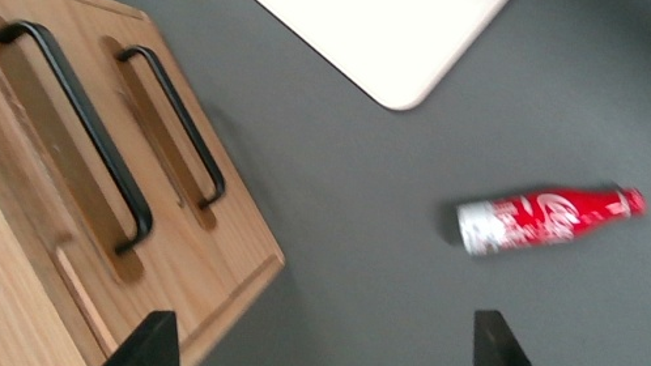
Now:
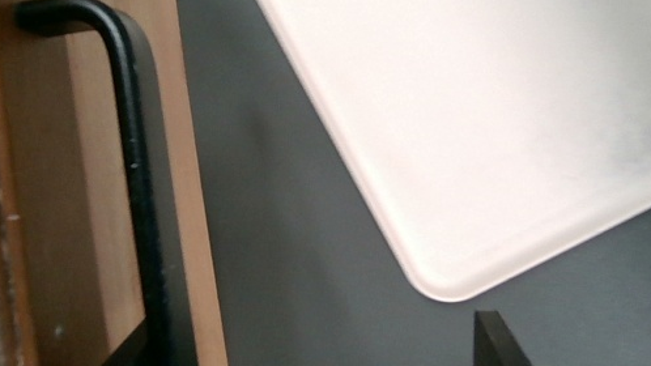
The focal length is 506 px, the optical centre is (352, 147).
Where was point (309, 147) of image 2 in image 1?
[283, 45]
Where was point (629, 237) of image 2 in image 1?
[506, 20]
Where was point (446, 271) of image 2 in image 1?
[400, 89]
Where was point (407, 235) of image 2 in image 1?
[367, 76]
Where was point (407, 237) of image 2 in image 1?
[367, 77]
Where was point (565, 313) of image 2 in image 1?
[484, 85]
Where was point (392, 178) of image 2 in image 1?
[344, 43]
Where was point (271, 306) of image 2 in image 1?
[298, 158]
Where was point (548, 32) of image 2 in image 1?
out of view
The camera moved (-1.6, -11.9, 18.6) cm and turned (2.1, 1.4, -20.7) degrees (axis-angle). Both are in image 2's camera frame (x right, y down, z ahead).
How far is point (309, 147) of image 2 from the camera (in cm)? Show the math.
Same point in image 1: (283, 45)
Lens distortion: small
With the camera's turn undone = (283, 45) rotated by (-2.1, -1.4, 20.7) degrees = (308, 44)
Disparity in y = 44 − 147 = -103 px
Pixels from centre = 44 − 147 = -103 px
Depth = (focal length × move down − pixels from centre × move ahead) ÷ disparity = (506 × (-11.9) − (-103) × 18.6) ÷ (-103) = (-6021.4 − (-1915.8)) ÷ (-103) = -4105.6 ÷ (-103) = 39.9 cm
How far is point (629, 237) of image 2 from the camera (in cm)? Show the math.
Same point in image 1: (506, 20)
Lens distortion: small
With the camera's turn undone = (506, 20) rotated by (-2.1, -1.4, 20.7) degrees = (523, 99)
Disparity in y = 99 − 237 = -138 px
Pixels from centre = 99 − 147 = -48 px
Depth = (focal length × move down − pixels from centre × move ahead) ÷ disparity = (506 × (-11.9) − (-48) × 18.6) ÷ (-138) = (-6021.4 − (-892.8)) ÷ (-138) = -5128.6 ÷ (-138) = 37.2 cm
